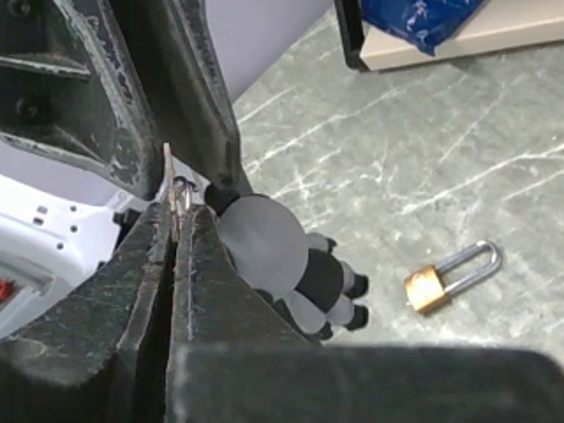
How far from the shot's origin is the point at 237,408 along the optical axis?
33 mm

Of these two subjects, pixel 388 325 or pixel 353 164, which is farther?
pixel 353 164

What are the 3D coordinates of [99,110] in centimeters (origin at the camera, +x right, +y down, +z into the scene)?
(-4.6, -2.5, 16.8)

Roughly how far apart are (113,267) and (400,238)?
50.3 centimetres

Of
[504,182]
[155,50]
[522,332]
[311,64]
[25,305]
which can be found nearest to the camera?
[155,50]

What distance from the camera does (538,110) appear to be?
0.56 m

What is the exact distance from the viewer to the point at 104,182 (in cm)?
91.6

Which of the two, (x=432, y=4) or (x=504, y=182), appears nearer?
(x=504, y=182)

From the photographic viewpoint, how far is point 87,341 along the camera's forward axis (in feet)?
0.25

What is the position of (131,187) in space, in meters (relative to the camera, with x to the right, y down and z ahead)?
(-0.035, -0.005, 0.158)

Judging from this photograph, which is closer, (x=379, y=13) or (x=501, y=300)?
(x=501, y=300)

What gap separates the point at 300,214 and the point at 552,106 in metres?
0.25

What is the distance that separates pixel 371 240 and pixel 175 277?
1.691 feet

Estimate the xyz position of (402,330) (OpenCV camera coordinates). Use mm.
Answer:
(90, 89, 553)

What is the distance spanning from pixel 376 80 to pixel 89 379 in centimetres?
67.4

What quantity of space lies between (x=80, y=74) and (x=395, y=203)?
46.3 centimetres

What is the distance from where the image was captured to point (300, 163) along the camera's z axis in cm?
71.7

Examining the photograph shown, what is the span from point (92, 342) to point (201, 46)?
10.5cm

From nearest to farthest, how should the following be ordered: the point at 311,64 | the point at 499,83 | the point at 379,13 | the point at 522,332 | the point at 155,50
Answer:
1. the point at 155,50
2. the point at 522,332
3. the point at 499,83
4. the point at 379,13
5. the point at 311,64

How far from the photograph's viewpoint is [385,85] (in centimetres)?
68.5

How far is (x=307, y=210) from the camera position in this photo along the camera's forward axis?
2.223ft

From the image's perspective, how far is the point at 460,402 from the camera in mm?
34

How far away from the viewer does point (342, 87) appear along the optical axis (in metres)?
0.73
